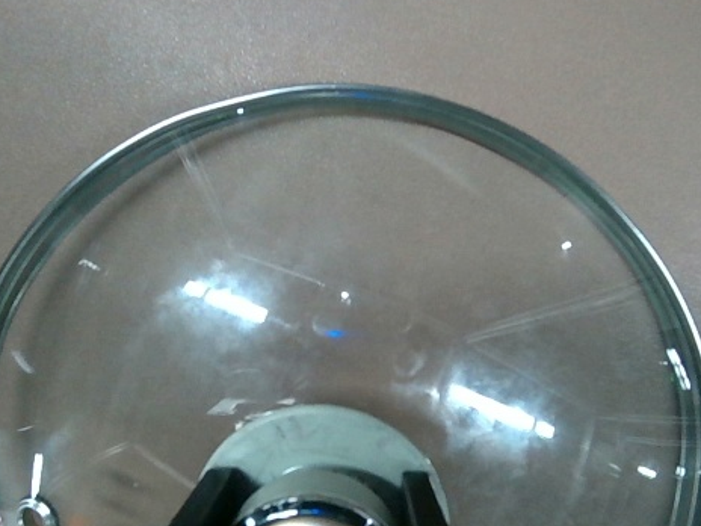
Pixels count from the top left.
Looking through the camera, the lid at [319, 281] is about 18.7 cm away.
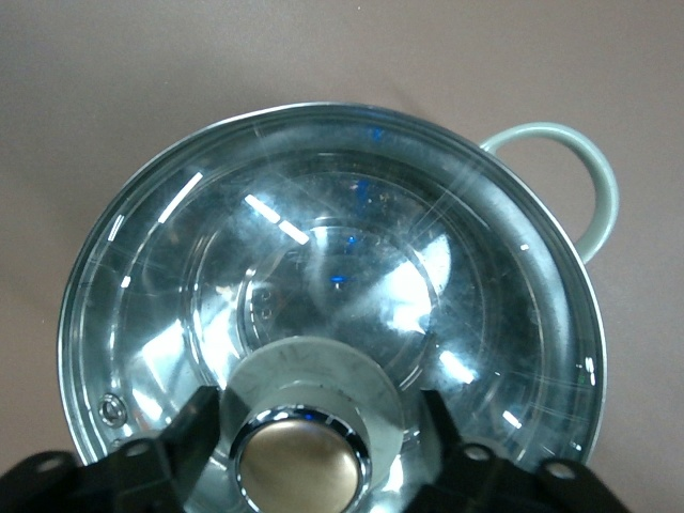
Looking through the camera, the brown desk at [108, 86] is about 29.7 cm away.
